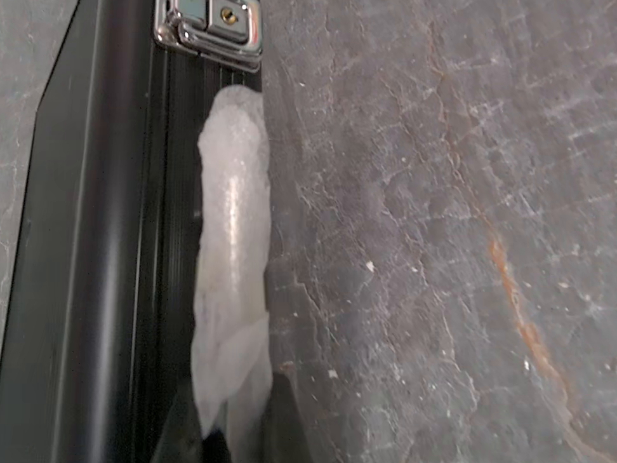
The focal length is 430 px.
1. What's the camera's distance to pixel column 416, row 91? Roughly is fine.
I'd say 0.23 m.
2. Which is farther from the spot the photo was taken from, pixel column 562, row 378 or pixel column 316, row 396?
Pixel column 316, row 396, it's more distant.
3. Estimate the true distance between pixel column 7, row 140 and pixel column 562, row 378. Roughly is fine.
Looks like 0.45 m.
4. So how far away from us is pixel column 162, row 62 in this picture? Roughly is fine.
Approximately 0.10 m.
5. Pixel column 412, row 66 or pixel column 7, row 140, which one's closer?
It's pixel column 412, row 66.
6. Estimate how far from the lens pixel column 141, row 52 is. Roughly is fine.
I'd say 0.10 m.
